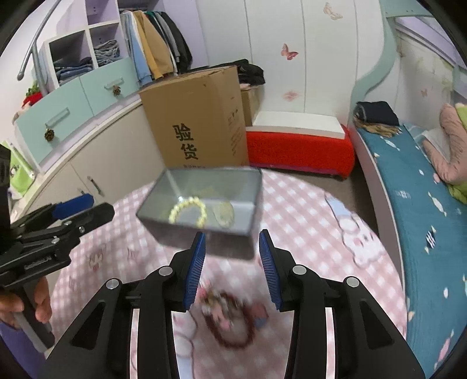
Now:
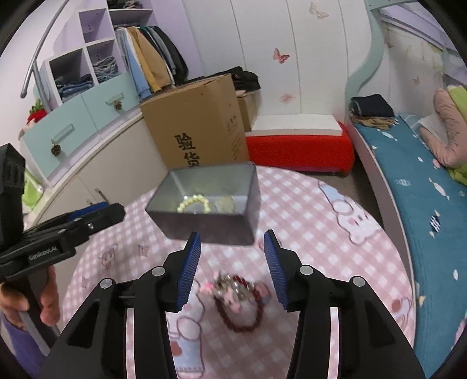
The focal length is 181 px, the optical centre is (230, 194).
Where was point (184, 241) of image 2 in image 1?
[178, 247]
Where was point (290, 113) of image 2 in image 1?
[293, 111]
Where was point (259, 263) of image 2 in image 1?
[258, 282]
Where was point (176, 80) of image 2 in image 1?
[179, 68]
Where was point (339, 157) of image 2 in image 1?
[339, 160]
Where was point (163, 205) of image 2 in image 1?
[155, 207]
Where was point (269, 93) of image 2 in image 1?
[273, 89]
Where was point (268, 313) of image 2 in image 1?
[263, 334]
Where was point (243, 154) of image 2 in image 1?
[242, 150]
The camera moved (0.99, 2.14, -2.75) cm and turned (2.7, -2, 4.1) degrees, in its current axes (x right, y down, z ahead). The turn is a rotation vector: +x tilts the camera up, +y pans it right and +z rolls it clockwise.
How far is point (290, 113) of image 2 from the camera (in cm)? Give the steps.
Match in image 1: (293, 111)
Lens distortion: too large to triangulate
Estimated depth ≈ 133.7 cm
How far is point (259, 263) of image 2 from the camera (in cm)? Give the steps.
Match in image 1: (258, 282)
Lens distortion: too large to triangulate
Estimated depth ≈ 21.2 cm
